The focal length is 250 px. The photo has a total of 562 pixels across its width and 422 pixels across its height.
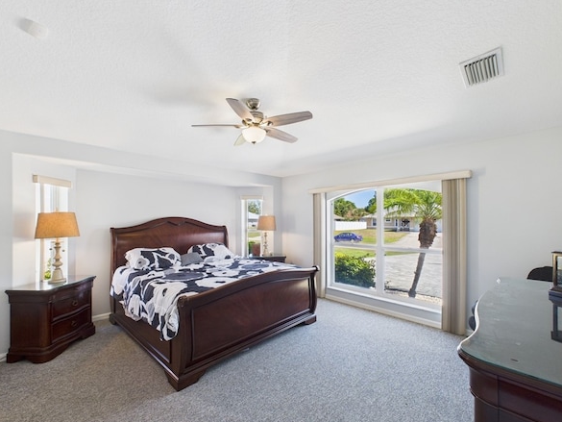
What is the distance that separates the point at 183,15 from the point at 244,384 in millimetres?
2626

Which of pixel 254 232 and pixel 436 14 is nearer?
pixel 436 14

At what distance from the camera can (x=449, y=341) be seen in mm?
2948

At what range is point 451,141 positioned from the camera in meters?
3.07

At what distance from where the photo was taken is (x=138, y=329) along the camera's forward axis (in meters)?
2.72

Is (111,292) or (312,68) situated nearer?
(312,68)

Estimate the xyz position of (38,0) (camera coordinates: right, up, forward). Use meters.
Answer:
(-1.06, 0.92, 1.05)

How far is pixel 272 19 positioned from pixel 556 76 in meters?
1.94

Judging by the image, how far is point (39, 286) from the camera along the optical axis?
2477 mm

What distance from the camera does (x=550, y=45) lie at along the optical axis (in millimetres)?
1438

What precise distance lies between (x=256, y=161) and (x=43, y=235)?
275cm

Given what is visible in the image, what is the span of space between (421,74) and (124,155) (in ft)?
11.0

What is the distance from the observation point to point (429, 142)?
310 centimetres

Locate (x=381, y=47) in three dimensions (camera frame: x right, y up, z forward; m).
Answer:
(0.55, 0.90, 1.41)

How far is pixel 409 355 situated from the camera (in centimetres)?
265

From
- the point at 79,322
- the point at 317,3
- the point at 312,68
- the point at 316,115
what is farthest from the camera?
the point at 79,322

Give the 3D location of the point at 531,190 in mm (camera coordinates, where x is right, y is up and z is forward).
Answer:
(2630, 210, 2744)

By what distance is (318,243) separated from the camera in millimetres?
4598

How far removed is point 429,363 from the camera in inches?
98.3

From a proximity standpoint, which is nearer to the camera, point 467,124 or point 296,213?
point 467,124

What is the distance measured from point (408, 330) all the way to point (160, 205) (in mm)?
4154

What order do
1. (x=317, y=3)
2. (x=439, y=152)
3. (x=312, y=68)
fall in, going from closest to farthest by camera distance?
1. (x=317, y=3)
2. (x=312, y=68)
3. (x=439, y=152)

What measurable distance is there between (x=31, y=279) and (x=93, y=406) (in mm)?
1745
